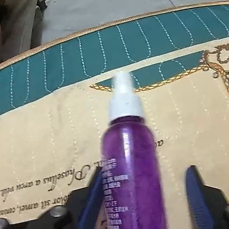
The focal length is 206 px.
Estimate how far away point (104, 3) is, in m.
0.567
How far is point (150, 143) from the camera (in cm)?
10.6
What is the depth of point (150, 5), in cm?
54.2
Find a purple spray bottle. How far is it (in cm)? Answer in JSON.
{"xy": [137, 204], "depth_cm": 9.2}
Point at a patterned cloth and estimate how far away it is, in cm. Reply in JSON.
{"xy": [213, 137], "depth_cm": 13.2}
